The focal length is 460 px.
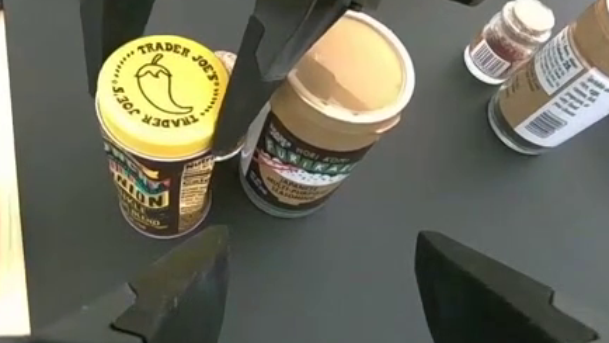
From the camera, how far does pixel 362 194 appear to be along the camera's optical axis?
11.39 inches

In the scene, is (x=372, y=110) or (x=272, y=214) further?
(x=272, y=214)

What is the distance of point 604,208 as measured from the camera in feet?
1.116

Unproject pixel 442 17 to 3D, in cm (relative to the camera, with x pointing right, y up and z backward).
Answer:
(11.5, 12.9, -38.4)

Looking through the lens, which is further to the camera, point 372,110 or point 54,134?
point 54,134

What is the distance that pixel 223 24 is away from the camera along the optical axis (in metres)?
0.318

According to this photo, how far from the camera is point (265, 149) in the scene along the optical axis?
21.5cm

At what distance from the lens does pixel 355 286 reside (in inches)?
10.32

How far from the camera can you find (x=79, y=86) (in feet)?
0.878

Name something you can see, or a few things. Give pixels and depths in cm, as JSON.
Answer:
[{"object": "tan-topped jar", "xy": [327, 123], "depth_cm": 17.6}]

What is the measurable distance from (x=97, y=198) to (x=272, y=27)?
15.5 centimetres

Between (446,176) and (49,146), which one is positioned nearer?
(49,146)

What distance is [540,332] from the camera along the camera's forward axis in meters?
0.065

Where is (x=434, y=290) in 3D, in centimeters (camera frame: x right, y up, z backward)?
(2.7, -2.5, -9.7)

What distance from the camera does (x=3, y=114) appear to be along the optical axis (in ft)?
0.810

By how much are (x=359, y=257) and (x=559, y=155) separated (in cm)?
19.1

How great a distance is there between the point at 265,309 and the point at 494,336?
18.1 cm

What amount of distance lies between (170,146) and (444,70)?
264 millimetres
